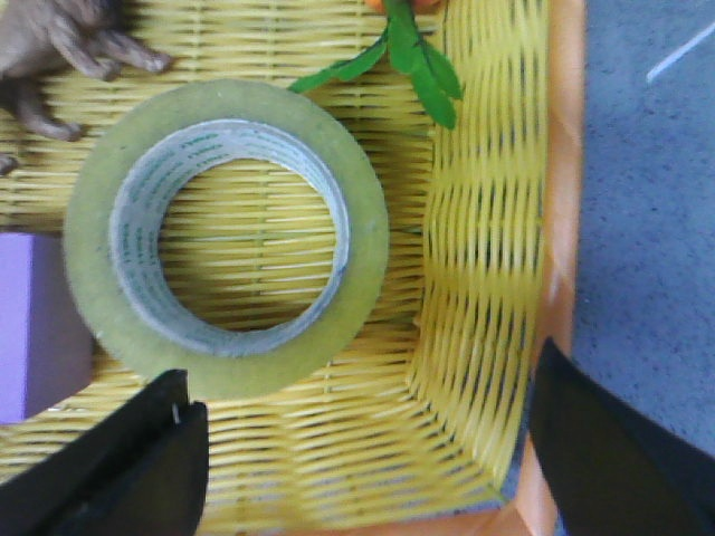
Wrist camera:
The fingertips will meet the yellow basket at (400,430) after a gripper-frame move of 2 cm to the right, 8 cm down and 9 cm forward.
Ignoring sideways offset, the tape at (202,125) is ahead of the fingertips along the gripper's axis by 10 cm.
From the viewpoint of this photo, the purple block is 19 cm away.
For the jaws to point directly at the tape, the camera frame direction is up.
In this image, the purple block sits on the gripper's left.
